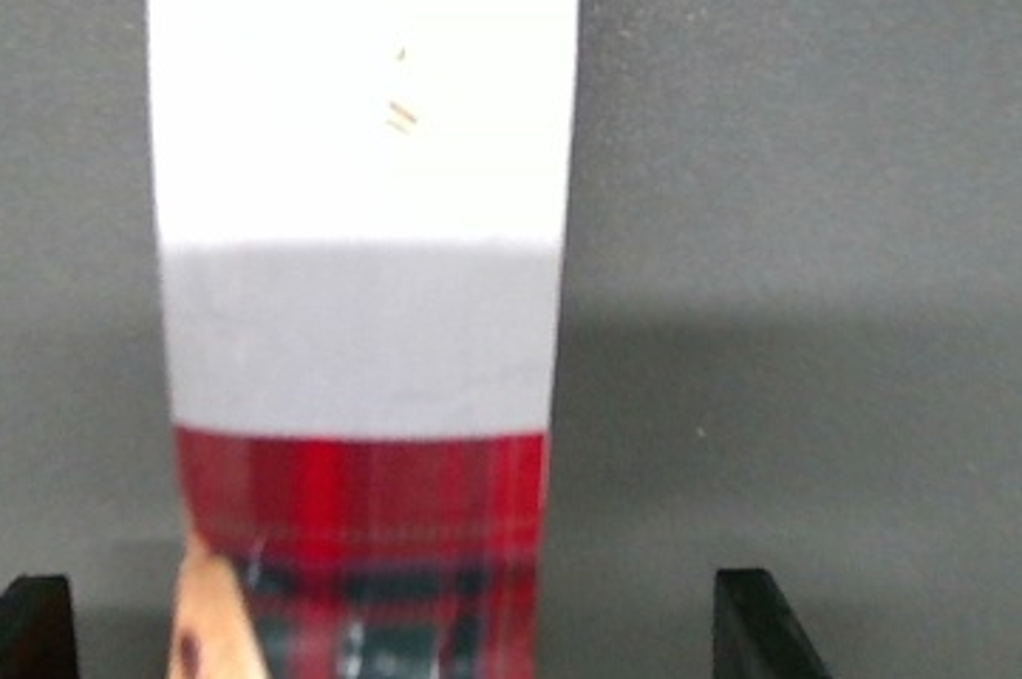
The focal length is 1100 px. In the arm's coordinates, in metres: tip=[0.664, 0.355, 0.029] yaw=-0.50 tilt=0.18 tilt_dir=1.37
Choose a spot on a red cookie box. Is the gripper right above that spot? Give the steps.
Red cookie box: at (366, 97)
Spot straight below the gripper: (385, 575)
Offset right in the picture ≈ 0.007 m
Offset up in the picture ≈ 0.063 m
Picture right, in the arm's axes = (cos(yaw), sin(yaw)) = (cos(-0.50), sin(-0.50)) = (0.878, -0.479)
Picture up, in the arm's axes = (-sin(yaw), cos(yaw)) = (0.479, 0.878)
Move = offset right × picture right + offset up × picture up = 0.007 × (0.878, -0.479) + 0.063 × (0.479, 0.878) = (0.036, 0.052) m
Target = tip + move = (0.664, 0.355) + (0.036, 0.052) = (0.700, 0.407) m
Length of the move = √(0.036² + 0.052²) = 0.063 m
Lined up (within 0.02 m)? 0.063 ≥ 0.02, so no
